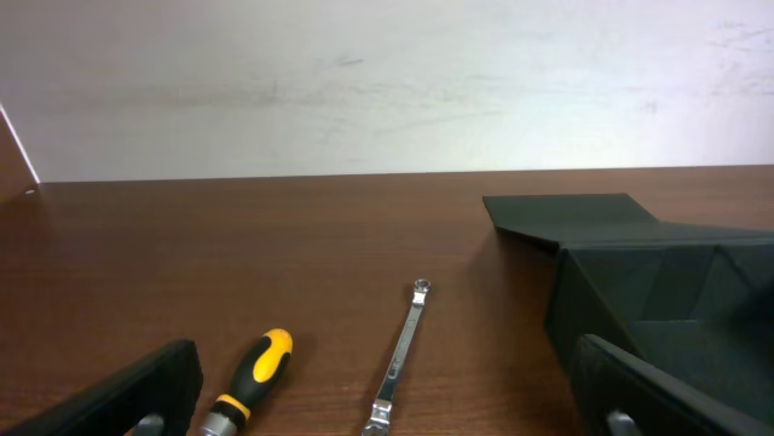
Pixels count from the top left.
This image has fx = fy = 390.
Operator: To shift the view from the yellow-and-black screwdriver near (252, 382) toward the silver wrench near (402, 355), should the camera pan left or right?
Robot: right
Operator: If an object sitting exactly at the photo's centre swapped places with the yellow-and-black screwdriver near (252, 382), which way would the yellow-and-black screwdriver near (252, 382) move, right or left?
Robot: right
